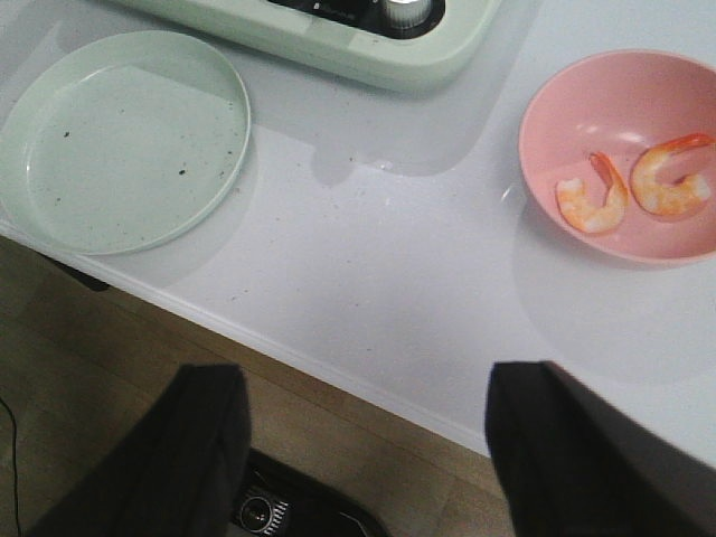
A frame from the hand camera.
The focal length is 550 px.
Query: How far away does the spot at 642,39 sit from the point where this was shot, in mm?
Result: Approx. 397 mm.
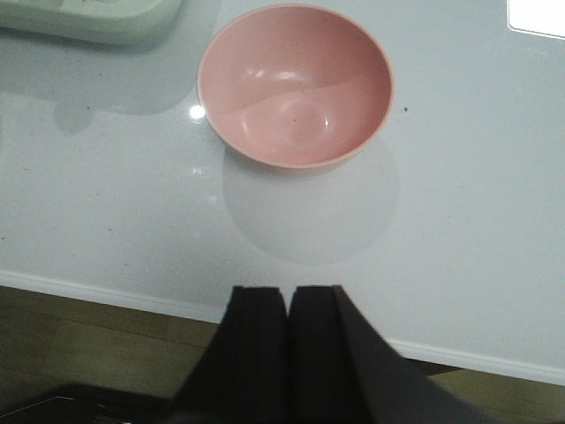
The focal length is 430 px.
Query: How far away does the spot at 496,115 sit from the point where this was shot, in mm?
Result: Approx. 363 mm.
